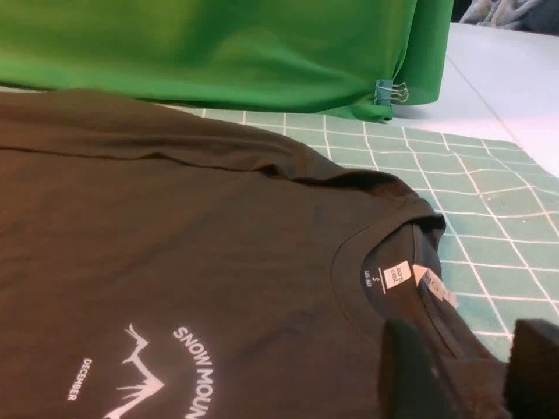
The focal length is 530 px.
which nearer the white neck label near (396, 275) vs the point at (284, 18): the white neck label near (396, 275)
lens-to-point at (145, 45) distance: 641 mm
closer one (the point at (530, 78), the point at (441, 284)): the point at (441, 284)
